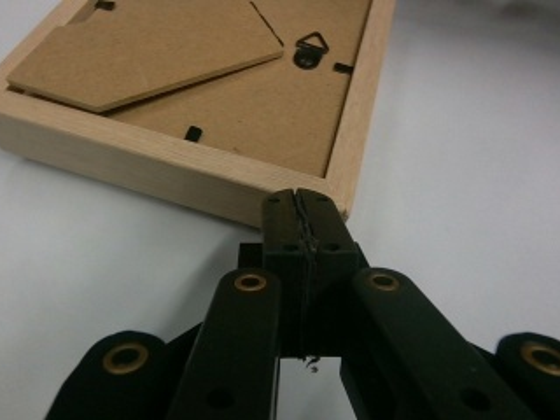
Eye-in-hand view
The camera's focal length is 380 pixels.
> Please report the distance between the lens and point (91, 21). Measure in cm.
about 13.7 cm
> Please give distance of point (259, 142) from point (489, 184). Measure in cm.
about 9.5 cm
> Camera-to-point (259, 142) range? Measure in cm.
about 11.8 cm
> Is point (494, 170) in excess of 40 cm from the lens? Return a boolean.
false
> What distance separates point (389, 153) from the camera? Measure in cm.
about 15.6 cm
